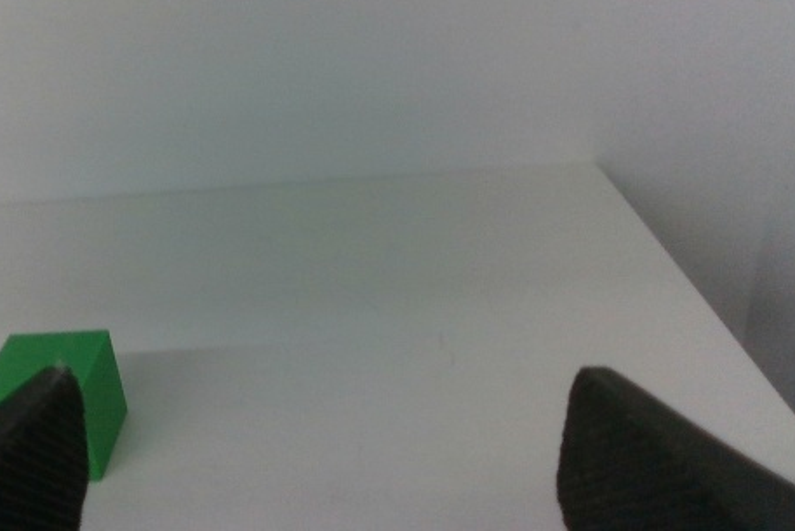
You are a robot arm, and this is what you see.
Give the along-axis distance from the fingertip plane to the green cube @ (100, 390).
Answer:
~22.1 cm
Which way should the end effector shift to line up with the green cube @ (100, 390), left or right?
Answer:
left
